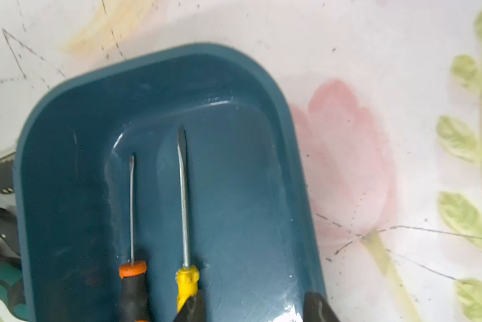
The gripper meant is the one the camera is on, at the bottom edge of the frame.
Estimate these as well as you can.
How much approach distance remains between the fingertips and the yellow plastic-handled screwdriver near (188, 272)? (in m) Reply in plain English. Counting only the direction the gripper points, the yellow plastic-handled screwdriver near (188, 272) is ahead of the jaw tips by 0.080 meters.
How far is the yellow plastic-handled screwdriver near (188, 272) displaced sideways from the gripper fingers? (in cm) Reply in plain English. To line the gripper up with the yellow plastic-handled screwdriver near (188, 272), it needs to move 4.5 centimeters to the left.
